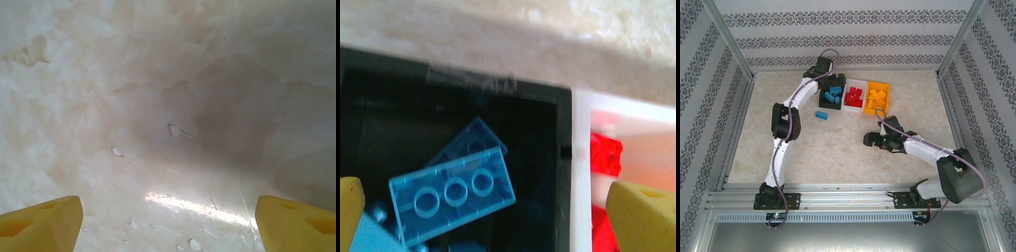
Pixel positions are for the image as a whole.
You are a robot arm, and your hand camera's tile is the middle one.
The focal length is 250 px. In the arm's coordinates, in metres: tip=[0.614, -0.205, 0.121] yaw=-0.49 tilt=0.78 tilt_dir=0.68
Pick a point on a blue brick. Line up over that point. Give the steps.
Blue brick: at (452, 195)
Going straight down, the gripper lands at: (453, 182)
Offset right in the image ≈ 0.000 m
Offset up in the image ≈ -0.007 m
Image right, in the arm's axes = (cos(yaw), sin(yaw)) = (cos(-0.49), sin(-0.49)) = (0.882, -0.471)
Image up, in the arm's axes = (-sin(yaw), cos(yaw)) = (0.471, 0.882)
Move = offset right × image right + offset up × image up = 0.000 × (0.882, -0.471) + (-0.007) × (0.471, 0.882) = (-0.003, -0.006) m
Target = tip + move = (0.614, -0.205) + (-0.003, -0.006) = (0.611, -0.211) m
Length of the move = √((-0.003)² + (-0.006)²) = 0.007 m
Lined up to begin with (within 0.02 m)? 0.007 < 0.02, so yes
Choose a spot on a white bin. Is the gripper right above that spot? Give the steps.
White bin: at (581, 155)
Going straight down, the gripper lands at: (453, 182)
Offset right in the image ≈ 0.059 m
Offset up in the image ≈ 0.015 m
Image right, in the arm's axes = (cos(yaw), sin(yaw)) = (cos(-0.49), sin(-0.49)) = (0.882, -0.471)
Image up, in the arm's axes = (-sin(yaw), cos(yaw)) = (0.471, 0.882)
Move = offset right × image right + offset up × image up = 0.059 × (0.882, -0.471) + 0.015 × (0.471, 0.882) = (0.059, -0.015) m
Target = tip + move = (0.614, -0.205) + (0.059, -0.015) = (0.673, -0.220) m
Length of the move = √(0.059² + (-0.015)²) = 0.061 m
Lined up (within 0.02 m)? 0.061 ≥ 0.02, so no
